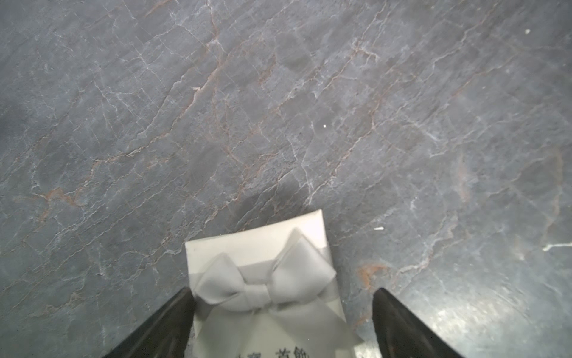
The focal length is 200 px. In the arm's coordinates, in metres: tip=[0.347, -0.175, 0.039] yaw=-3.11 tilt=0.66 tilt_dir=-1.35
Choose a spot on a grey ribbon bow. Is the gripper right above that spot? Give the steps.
Grey ribbon bow: pixel (302, 274)
Spot straight below the gripper: (284, 293)
Gap right in the picture ≈ 0.009 m
Gap up in the picture ≈ 0.011 m
Picture right, in the arm's axes = (cos(yaw), sin(yaw)) = (cos(-3.11), sin(-3.11)) = (-1.000, -0.032)
Picture up, in the arm's axes = (-sin(yaw), cos(yaw)) = (0.032, -1.000)
Move = gap right × picture right + gap up × picture up = 0.009 × (-1.000, -0.032) + 0.011 × (0.032, -1.000) = (-0.009, -0.011) m
Goal = tip + move = (0.347, -0.175) + (-0.009, -0.011) = (0.338, -0.186) m
Length of the move = √((-0.009)² + (-0.011)²) = 0.014 m
Lined up (within 0.02 m)? 0.014 < 0.02, so yes
